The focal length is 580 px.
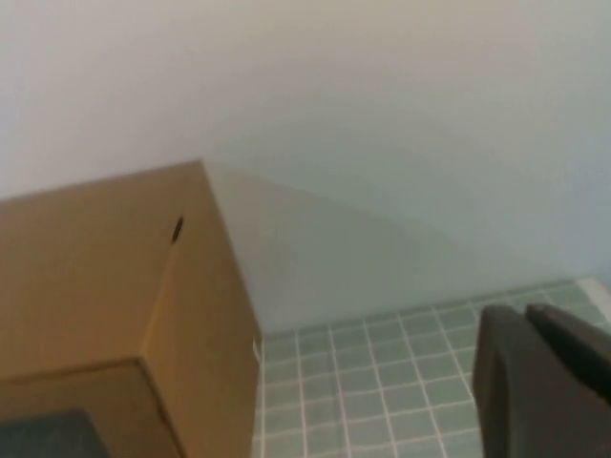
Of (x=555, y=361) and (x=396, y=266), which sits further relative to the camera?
(x=396, y=266)

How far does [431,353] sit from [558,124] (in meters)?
0.307

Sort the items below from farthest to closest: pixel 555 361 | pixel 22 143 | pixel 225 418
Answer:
pixel 22 143
pixel 225 418
pixel 555 361

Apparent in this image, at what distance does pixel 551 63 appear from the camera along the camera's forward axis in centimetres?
62.8

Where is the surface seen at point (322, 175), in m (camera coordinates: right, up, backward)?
(0.029, 0.072, -0.686)

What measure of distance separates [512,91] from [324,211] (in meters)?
0.252

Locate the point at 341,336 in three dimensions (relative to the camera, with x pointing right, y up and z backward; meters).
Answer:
(0.058, -0.136, -0.773)

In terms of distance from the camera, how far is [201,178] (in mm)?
653

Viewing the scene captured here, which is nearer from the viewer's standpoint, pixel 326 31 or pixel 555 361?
pixel 555 361

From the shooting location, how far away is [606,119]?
26.13 inches

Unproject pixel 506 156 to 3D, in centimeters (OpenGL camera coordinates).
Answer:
(24.5, 9.3, -68.1)

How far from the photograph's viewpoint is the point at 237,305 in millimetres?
690

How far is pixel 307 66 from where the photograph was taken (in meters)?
0.618

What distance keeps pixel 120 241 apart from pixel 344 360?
1.106 ft

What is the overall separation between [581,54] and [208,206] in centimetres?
43.8

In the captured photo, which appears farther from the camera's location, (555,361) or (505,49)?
(505,49)

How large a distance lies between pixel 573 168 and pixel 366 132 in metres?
0.255

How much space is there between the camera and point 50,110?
0.633 metres

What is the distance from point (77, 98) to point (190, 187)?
16.0 cm

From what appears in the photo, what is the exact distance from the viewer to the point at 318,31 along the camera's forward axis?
0.600 metres

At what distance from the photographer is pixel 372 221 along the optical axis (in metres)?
0.722

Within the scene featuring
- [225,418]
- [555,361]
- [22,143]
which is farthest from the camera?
[22,143]

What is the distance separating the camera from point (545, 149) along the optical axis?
67.8 cm
